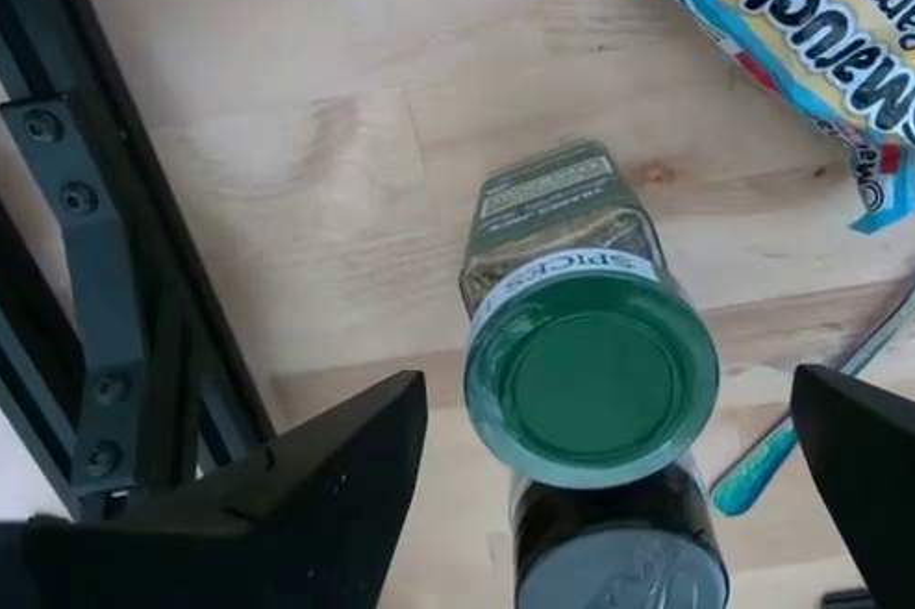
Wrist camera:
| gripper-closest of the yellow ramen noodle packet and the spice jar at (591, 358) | the spice jar |
